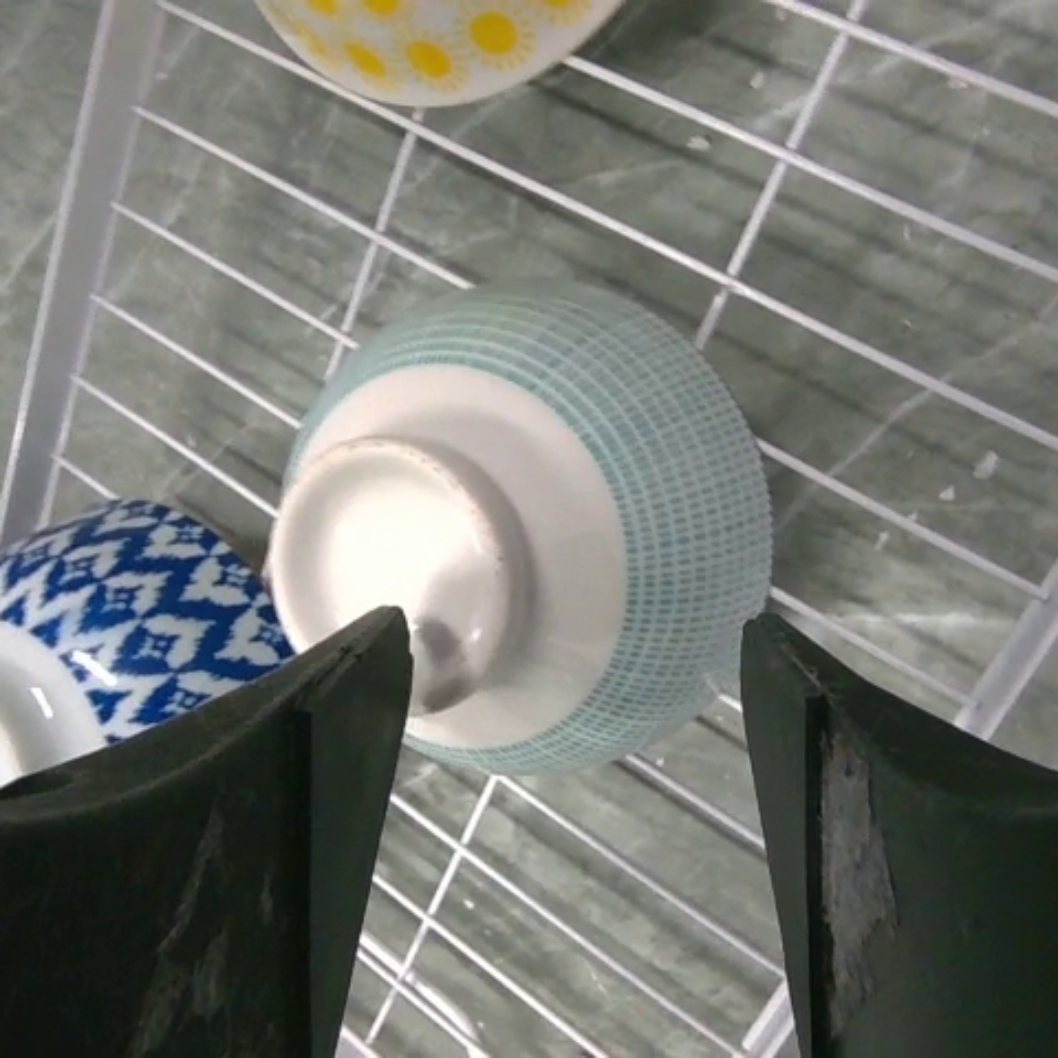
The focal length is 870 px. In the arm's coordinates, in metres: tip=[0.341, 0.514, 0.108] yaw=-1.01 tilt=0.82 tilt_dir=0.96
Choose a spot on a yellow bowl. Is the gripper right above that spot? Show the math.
Yellow bowl: at (406, 54)
Spot straight below the gripper: (589, 620)
Offset right in the image ~ -0.056 m
Offset up in the image ~ 0.110 m
Image right, in the arm's axes = (cos(yaw), sin(yaw)) = (cos(-1.01), sin(-1.01)) = (0.532, -0.847)
Image up, in the arm's axes = (-sin(yaw), cos(yaw)) = (0.847, 0.532)
Move = offset right * image right + offset up * image up = -0.056 * (0.532, -0.847) + 0.110 * (0.847, 0.532) = (0.063, 0.106) m
Target = tip + move = (0.341, 0.514) + (0.063, 0.106) = (0.404, 0.620) m
Length of the move = sqrt(0.063**2 + 0.106**2) = 0.123 m
Lined up (within 0.02 m)? 0.123 >= 0.02, so no
